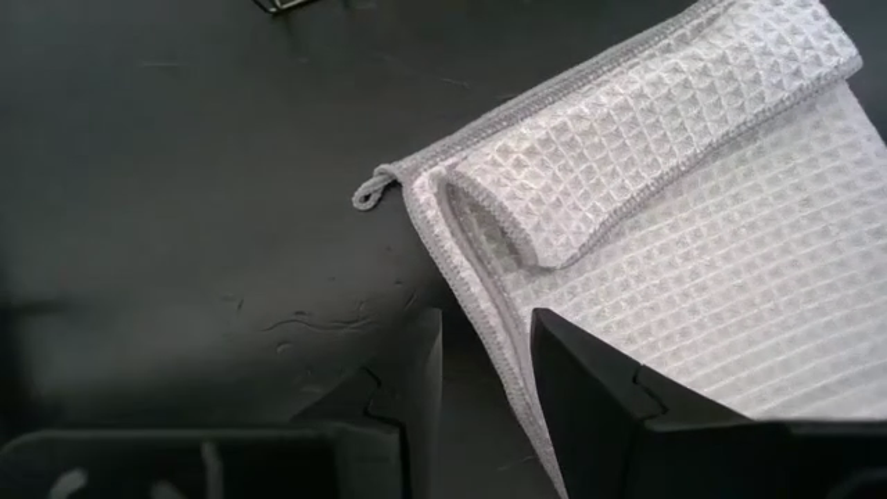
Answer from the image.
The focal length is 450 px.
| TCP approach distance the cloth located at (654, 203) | 7.7 cm |
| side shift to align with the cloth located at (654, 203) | right 7.2 cm |
